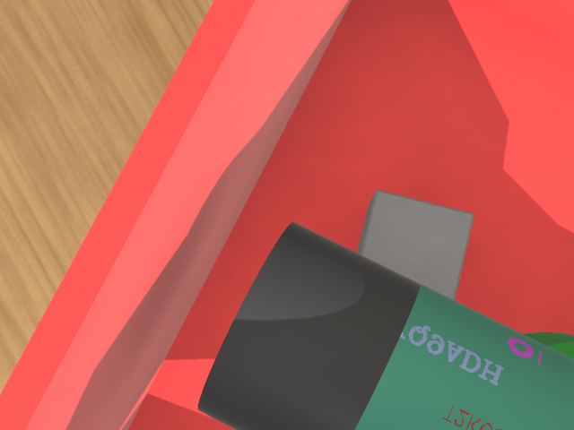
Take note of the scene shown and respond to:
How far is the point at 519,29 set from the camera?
0.390m

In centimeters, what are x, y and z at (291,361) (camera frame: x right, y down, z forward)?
(0.1, 3.7, 25.4)

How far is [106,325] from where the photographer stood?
232mm

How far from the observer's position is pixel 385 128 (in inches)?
15.12

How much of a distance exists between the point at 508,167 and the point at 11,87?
0.195 m

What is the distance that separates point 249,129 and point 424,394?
0.097 meters

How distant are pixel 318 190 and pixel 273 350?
134 mm

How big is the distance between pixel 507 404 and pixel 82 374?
10.5 cm

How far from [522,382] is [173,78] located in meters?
0.119

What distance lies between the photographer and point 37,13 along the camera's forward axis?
0.394 meters

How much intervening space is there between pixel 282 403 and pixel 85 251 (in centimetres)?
7.6

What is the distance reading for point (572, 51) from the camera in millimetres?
389

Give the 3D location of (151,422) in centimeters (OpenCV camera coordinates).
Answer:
(-5.0, 7.6, 36.7)

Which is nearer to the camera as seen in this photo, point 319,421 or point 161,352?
point 319,421

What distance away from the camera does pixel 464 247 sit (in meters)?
0.342

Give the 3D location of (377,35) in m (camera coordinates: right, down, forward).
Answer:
(0.035, -0.070, 0.390)

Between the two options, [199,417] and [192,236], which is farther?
[199,417]

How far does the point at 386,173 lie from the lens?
38.1cm

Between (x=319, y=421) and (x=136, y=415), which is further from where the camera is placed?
(x=136, y=415)

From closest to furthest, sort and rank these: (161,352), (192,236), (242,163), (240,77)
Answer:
(240,77) < (192,236) < (242,163) < (161,352)

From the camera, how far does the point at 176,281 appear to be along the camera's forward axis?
30.5cm

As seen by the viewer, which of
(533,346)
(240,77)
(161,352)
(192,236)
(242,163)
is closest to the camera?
(240,77)

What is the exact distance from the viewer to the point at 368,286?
0.868ft
